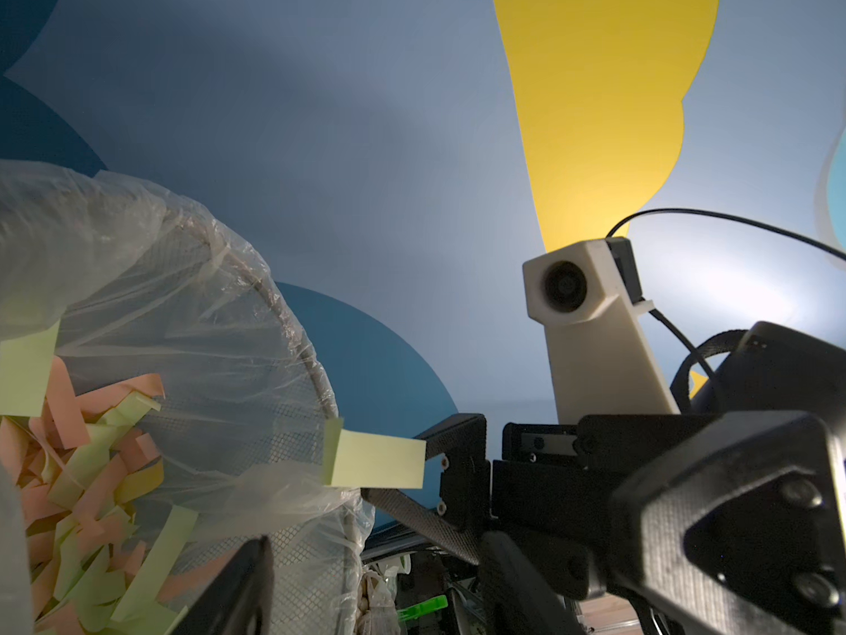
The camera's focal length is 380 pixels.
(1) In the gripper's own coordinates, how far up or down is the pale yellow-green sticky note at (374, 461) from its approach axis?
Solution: 2cm down
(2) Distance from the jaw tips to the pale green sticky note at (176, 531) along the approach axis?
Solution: Approximately 12cm
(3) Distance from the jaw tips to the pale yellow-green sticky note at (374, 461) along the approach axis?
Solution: Approximately 4cm
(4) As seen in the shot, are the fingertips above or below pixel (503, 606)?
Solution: Above
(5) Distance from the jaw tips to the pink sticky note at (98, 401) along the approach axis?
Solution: Approximately 16cm
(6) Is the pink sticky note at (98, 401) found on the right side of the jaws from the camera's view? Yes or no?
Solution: No
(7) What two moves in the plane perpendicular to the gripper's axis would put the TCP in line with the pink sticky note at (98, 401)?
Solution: 21cm left, then 9cm down
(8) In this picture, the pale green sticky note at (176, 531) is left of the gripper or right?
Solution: Left
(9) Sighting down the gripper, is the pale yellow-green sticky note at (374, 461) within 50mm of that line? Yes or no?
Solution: Yes
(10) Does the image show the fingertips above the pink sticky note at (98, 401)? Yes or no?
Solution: No
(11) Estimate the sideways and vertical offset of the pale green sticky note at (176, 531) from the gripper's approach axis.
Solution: 15cm left, then 16cm down
